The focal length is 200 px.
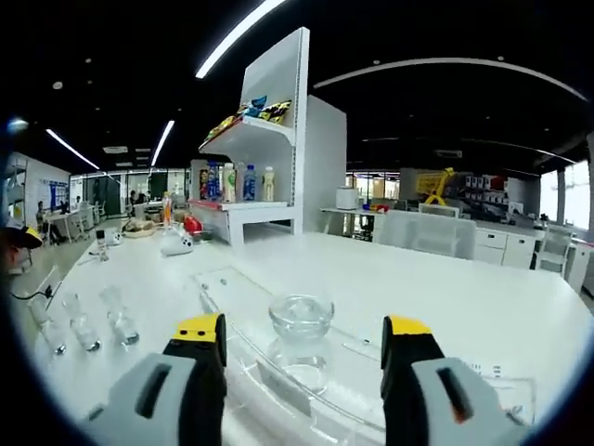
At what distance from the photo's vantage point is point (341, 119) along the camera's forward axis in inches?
127.99

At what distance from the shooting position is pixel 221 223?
0.788 metres

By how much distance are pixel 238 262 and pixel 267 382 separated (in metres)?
0.519

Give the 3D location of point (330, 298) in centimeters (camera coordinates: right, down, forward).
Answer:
(5.6, 16.1, 39.7)

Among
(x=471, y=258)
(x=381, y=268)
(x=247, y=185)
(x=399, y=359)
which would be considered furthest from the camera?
(x=247, y=185)

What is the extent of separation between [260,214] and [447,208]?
1.746 meters

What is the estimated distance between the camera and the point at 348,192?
253.2 centimetres

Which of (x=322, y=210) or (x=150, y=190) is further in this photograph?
(x=150, y=190)

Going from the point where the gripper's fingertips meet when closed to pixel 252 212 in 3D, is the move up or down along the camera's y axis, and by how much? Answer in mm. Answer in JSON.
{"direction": "up", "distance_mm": 104}

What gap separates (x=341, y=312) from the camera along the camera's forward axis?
34.4 cm

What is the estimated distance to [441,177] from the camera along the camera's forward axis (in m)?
1.817

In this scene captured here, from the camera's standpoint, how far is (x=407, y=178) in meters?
4.393

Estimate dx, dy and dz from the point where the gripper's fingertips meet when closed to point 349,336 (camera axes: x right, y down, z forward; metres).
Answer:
(0.060, 0.127, 0.145)

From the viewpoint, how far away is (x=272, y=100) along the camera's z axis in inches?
40.13

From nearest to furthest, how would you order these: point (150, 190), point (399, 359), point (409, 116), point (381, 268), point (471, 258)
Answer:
point (399, 359) < point (381, 268) < point (471, 258) < point (409, 116) < point (150, 190)

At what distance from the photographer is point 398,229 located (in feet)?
2.763

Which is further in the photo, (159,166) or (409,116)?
(159,166)

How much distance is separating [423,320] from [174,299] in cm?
50.8

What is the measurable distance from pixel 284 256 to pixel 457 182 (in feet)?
16.892

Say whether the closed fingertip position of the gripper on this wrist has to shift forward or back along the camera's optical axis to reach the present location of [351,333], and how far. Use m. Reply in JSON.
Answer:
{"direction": "forward", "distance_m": 0.155}

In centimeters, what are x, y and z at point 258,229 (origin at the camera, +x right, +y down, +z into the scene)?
(-26.8, 3.6, 111.1)

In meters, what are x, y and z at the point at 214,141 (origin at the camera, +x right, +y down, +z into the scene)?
(-0.517, -0.471, 0.972)

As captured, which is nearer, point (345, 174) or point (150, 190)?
point (345, 174)

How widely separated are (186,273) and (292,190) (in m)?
0.636

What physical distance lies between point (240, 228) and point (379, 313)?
62.4 cm

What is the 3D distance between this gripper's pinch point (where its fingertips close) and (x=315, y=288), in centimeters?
33.3

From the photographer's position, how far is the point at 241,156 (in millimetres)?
1182
